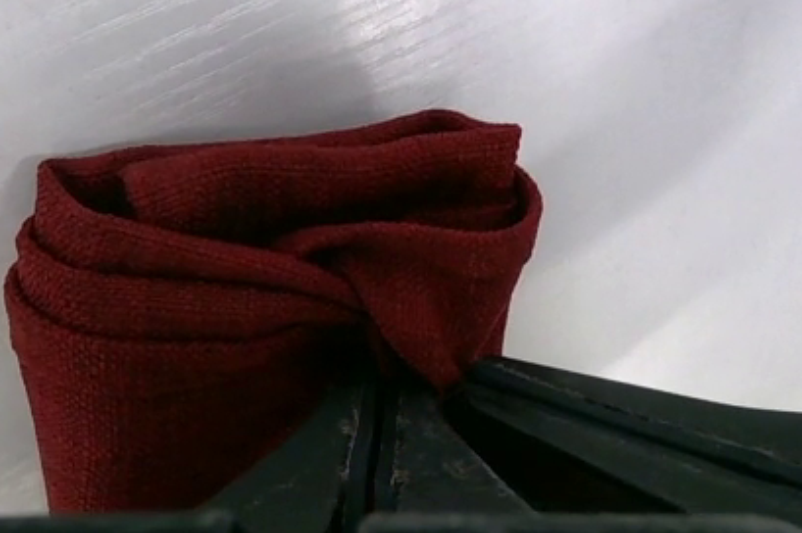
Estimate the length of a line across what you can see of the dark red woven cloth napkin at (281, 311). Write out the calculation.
True span ≈ 7.8 cm
Edge pixels: (15, 345), (513, 283)
Apparent span = sqrt((513 - 15)^2 + (345 - 283)^2) = 502 px
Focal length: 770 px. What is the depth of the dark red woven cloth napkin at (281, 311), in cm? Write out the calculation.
Distance from the camera = focal length * true span / apparent span = 770 * 7.8 / 502 = 12.0 cm
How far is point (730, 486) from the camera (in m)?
0.09
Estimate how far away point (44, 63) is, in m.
0.11
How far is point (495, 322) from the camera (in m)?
0.13
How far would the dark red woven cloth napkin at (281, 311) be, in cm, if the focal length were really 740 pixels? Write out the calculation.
Distance from the camera = focal length * true span / apparent span = 740 * 7.8 / 502 = 11.5 cm
